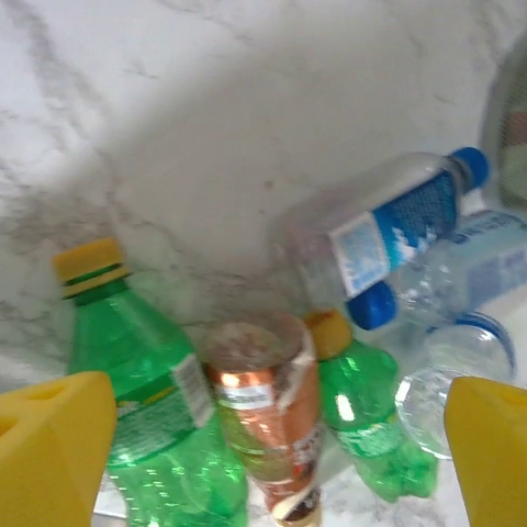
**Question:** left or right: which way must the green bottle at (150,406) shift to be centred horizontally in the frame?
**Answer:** right

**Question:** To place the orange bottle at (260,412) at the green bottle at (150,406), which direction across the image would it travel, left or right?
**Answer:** left

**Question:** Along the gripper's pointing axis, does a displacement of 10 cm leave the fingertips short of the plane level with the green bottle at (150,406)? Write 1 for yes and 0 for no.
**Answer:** 0

